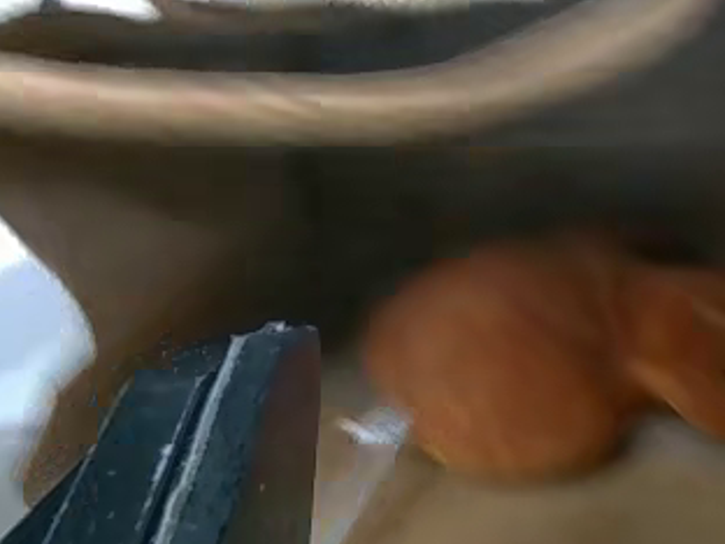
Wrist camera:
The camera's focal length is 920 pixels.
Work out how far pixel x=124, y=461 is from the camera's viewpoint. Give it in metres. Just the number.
0.069
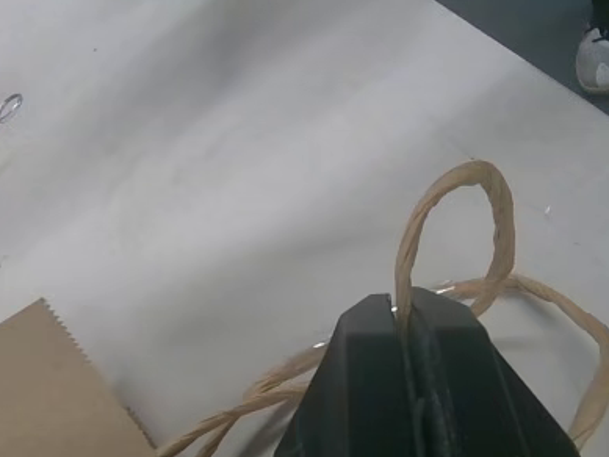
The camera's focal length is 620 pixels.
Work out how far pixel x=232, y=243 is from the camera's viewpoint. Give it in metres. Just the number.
0.200
